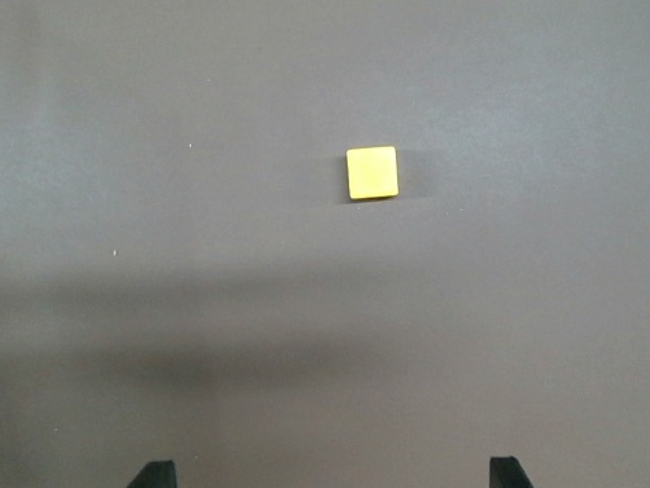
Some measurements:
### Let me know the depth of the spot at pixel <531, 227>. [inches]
about 22.7 in

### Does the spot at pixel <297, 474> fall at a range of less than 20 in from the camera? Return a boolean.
false

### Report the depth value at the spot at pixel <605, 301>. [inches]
about 22.5 in

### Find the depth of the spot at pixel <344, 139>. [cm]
about 59.6 cm

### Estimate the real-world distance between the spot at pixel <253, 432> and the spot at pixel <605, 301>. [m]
about 0.441 m

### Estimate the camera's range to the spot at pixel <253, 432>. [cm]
about 64.3 cm

